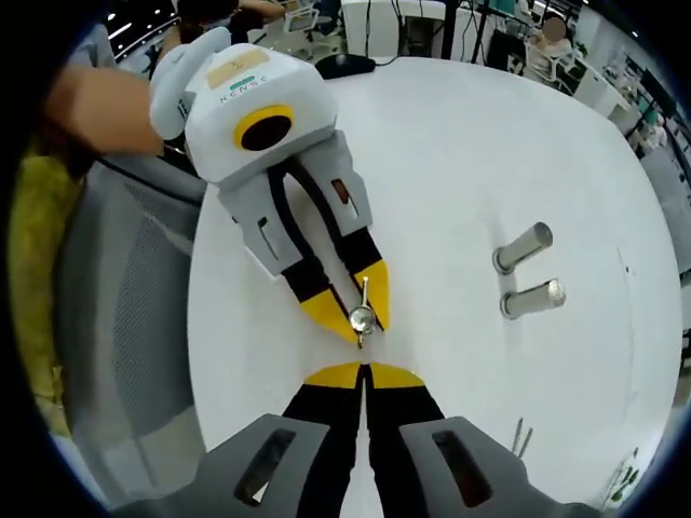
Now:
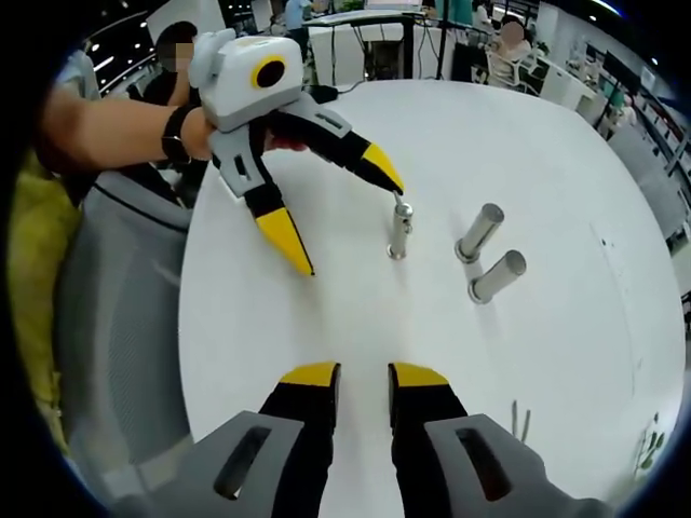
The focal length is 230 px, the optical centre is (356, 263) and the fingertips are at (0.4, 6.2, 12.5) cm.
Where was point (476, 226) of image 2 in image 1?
[522, 243]
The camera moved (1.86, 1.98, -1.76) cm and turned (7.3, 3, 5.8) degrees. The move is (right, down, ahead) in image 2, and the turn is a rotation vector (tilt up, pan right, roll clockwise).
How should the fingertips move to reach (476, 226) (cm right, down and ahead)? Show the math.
Match in image 1: (522, 243)
Lens distortion: too large to triangulate
Depth by eye ≈ 16.2 cm
Right of the camera ≈ 9.5 cm
Down from the camera ≈ -2.9 cm
Offset = (right, down, depth) - fingertips = (9.5, -2.9, 16.2) - (0.4, 6.2, 12.5) = (9.1, -9.1, 3.7) cm
Would the fingertips close on that exact spot? no
